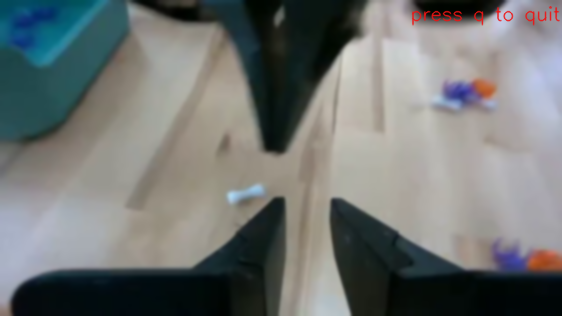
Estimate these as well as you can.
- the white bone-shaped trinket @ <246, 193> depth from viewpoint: 0.198 meters
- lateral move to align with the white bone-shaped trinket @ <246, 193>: 0.036 meters left
